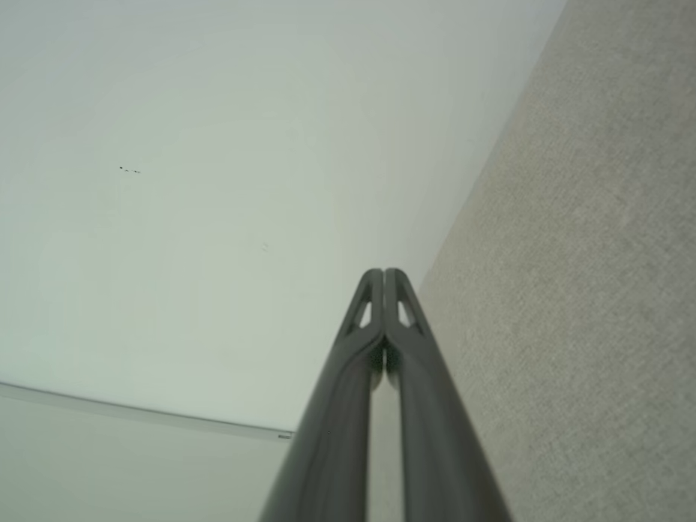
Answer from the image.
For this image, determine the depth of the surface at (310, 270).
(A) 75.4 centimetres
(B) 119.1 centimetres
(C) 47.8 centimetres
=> A
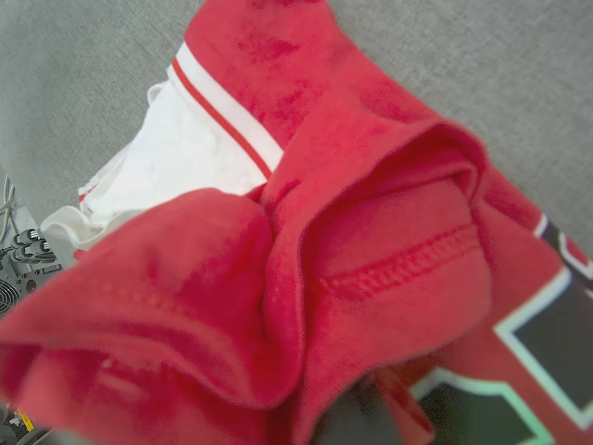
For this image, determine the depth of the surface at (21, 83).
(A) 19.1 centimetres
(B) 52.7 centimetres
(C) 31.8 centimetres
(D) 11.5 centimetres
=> A
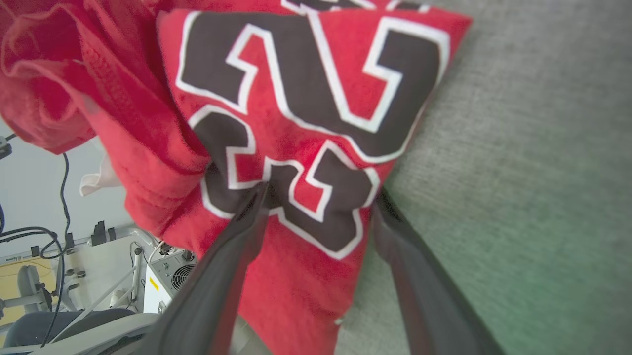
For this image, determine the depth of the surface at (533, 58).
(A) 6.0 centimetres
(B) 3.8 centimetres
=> A
